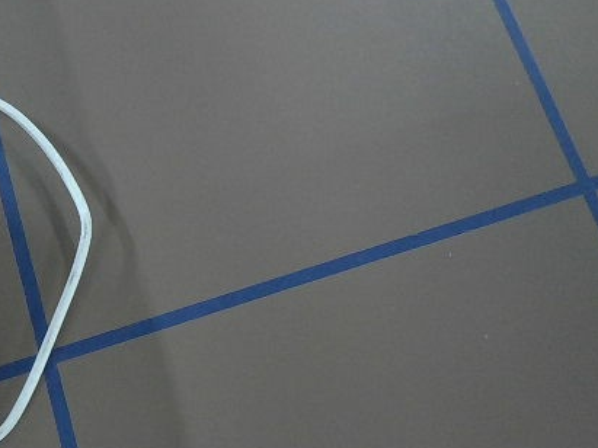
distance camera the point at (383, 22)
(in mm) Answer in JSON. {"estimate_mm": 536}
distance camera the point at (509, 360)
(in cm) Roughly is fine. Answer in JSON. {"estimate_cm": 47}
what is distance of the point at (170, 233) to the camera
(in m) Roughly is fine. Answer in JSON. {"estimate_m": 0.49}
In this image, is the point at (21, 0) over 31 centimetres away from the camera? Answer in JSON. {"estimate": true}
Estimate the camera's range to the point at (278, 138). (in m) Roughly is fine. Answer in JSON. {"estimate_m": 0.51}
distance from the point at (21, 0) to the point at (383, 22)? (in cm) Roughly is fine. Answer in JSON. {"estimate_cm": 27}
